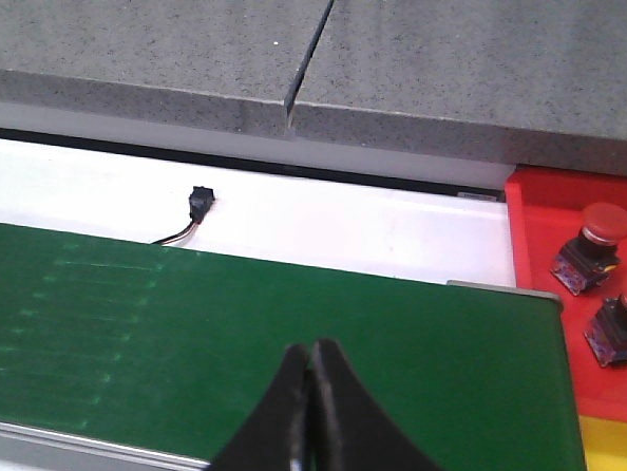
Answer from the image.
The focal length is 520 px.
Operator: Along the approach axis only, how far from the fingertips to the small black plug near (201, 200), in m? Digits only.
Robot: 0.401
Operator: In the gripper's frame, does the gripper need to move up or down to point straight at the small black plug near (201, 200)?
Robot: down
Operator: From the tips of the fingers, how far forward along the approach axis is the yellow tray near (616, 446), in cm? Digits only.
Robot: 18.5
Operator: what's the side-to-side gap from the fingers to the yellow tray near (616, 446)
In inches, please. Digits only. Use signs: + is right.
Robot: +8.0
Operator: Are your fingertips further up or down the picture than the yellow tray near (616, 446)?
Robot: up
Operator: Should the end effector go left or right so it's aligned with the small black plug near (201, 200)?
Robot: left
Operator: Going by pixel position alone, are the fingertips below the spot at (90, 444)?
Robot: no
